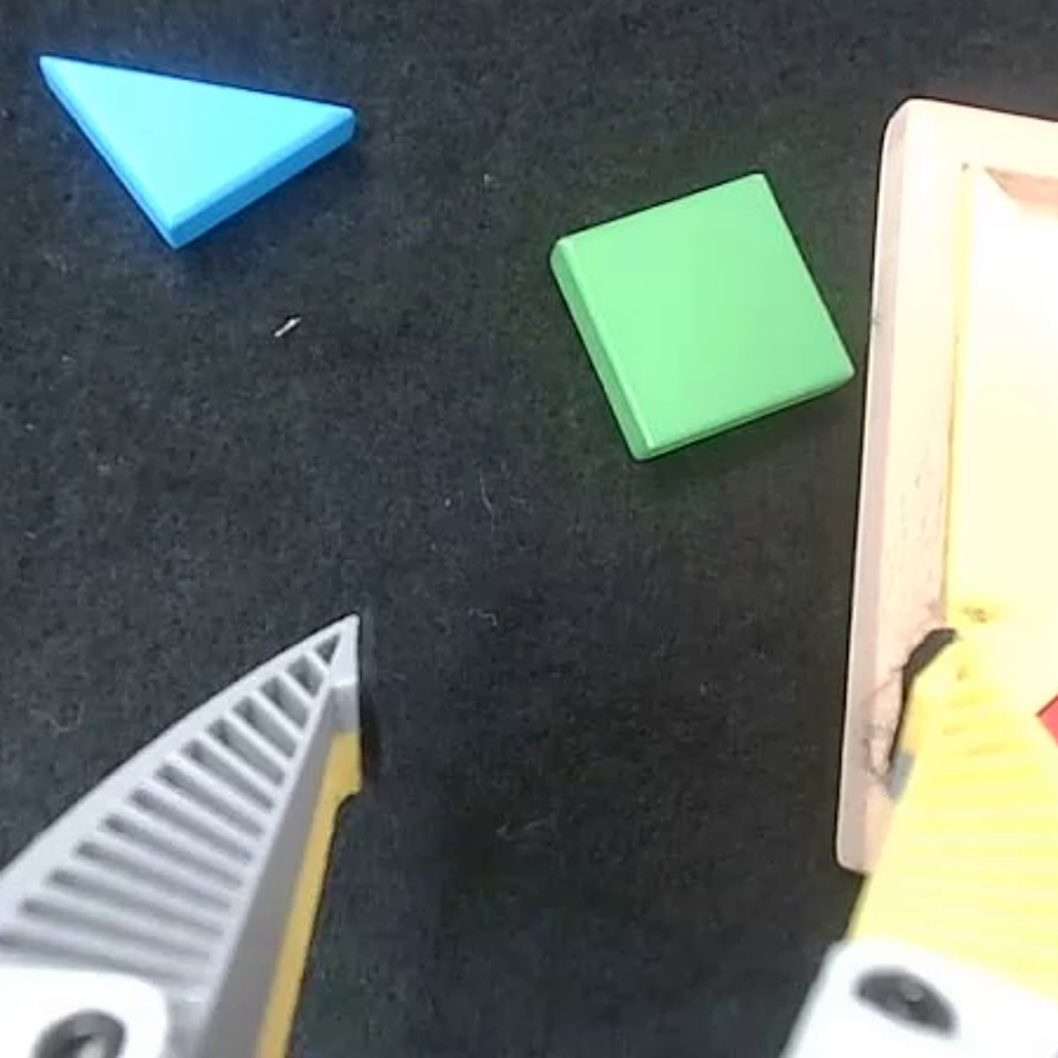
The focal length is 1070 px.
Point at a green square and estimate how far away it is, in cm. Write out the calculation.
Location: (704, 309)
Edges: (591, 359), (807, 267)
Size in pixels = sqrt((807 - 591)^2 + (359 - 267)^2) = 235 px
Real size: about 3.6 cm
Depth = focal length * real size / size in pixels = 1070 * 3.6 / 235 = 16.4 cm
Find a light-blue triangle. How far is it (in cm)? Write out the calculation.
Location: (198, 139)
Edges: (172, 247), (200, 81)
Size in pixels = sqrt((200 - 172)^2 + (247 - 81)^2) = 168 px
Real size: about 2.7 cm
Depth = focal length * real size / size in pixels = 1070 * 2.7 / 168 = 17.2 cm
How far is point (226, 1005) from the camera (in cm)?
8.2
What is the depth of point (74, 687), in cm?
14.9
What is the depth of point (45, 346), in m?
0.159
